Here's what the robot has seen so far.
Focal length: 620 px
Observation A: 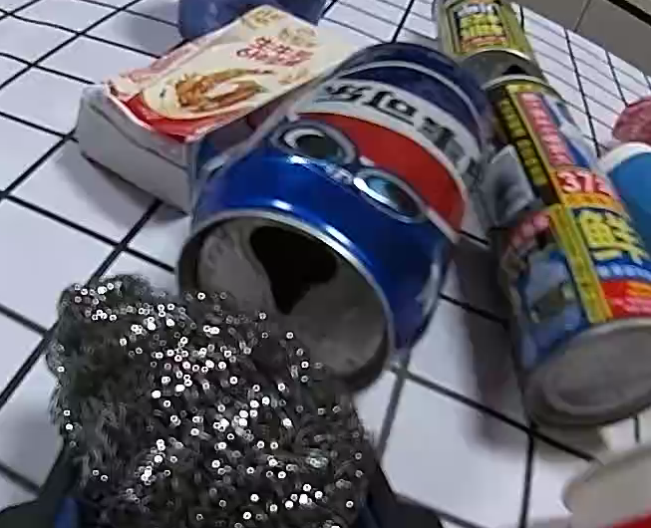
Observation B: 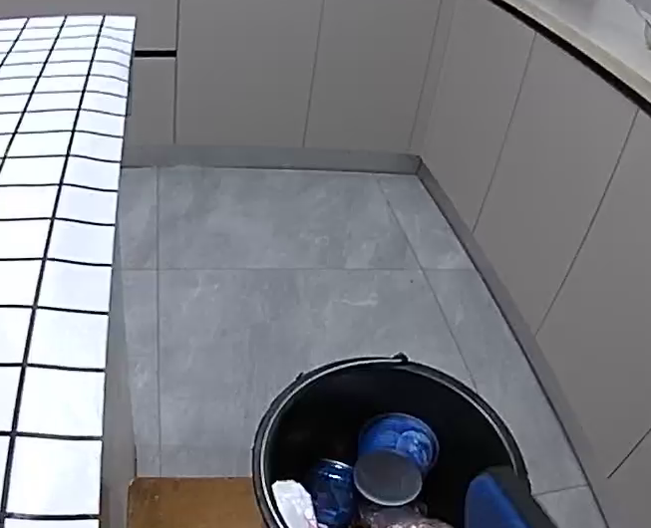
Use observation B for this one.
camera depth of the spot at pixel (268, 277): 1.67 metres.
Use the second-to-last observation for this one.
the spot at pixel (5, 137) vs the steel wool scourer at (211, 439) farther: The spot at pixel (5, 137).
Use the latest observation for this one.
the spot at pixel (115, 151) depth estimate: 0.41 metres.
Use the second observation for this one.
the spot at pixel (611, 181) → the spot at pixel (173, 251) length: 1.16 metres.
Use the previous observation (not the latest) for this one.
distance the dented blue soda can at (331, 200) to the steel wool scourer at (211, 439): 0.06 metres.
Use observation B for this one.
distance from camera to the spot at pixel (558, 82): 1.38 metres.
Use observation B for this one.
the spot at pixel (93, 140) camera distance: 0.42 metres.
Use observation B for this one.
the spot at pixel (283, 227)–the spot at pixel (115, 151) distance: 1.44 metres.
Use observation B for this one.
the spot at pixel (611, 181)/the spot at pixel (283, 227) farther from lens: The spot at pixel (283, 227).
